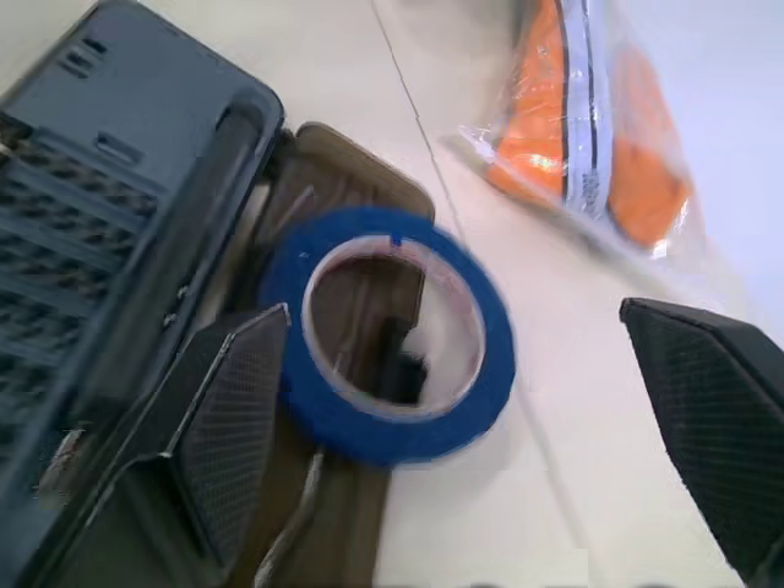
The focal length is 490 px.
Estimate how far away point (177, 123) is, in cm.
18.9
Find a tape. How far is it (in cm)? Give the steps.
Pixel: (404, 233)
Edges: (357, 208), (423, 461)
Apparent size = √((423 − 357)² + (461 − 208)²) = 261 px
True size ≈ 11.2 cm
Depth = focal length × true size / apparent size = 490 × 11.2 / 261 = 21.0 cm
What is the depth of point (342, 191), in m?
0.242
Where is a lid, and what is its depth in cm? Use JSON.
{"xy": [354, 520], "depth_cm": 17.7}
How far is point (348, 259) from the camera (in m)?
0.220
